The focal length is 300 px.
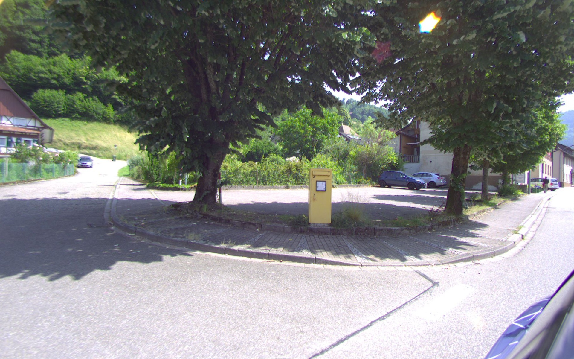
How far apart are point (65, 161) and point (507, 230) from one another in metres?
29.9

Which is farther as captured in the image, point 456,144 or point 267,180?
point 267,180

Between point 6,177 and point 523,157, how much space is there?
31.3m

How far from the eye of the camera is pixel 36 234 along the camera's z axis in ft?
19.5

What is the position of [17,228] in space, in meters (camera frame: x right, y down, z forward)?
(-5.69, 1.08, 6.34)

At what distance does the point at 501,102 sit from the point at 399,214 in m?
4.07

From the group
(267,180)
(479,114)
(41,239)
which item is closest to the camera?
(41,239)

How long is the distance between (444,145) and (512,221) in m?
3.60

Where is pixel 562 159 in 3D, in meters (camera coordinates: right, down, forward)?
(52.55, -3.07, 55.87)

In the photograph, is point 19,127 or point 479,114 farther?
point 19,127

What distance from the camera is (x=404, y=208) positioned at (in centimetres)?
1113

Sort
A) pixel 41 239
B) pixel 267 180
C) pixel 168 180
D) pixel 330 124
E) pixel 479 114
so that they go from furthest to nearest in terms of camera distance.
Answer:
pixel 330 124 → pixel 267 180 → pixel 168 180 → pixel 479 114 → pixel 41 239

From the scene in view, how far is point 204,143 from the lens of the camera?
776cm

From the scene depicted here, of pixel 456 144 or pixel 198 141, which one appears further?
pixel 456 144

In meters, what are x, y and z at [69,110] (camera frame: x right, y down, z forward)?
(-49.01, -14.43, 68.04)

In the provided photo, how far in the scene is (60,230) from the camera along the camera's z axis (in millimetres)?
6223

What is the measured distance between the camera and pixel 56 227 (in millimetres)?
6560

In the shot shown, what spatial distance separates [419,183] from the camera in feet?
78.9

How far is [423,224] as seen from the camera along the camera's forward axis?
730 centimetres

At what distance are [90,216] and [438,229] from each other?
9187mm

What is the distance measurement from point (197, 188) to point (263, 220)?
246cm

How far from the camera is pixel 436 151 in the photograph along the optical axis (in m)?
30.9

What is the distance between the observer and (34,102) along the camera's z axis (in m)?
65.4
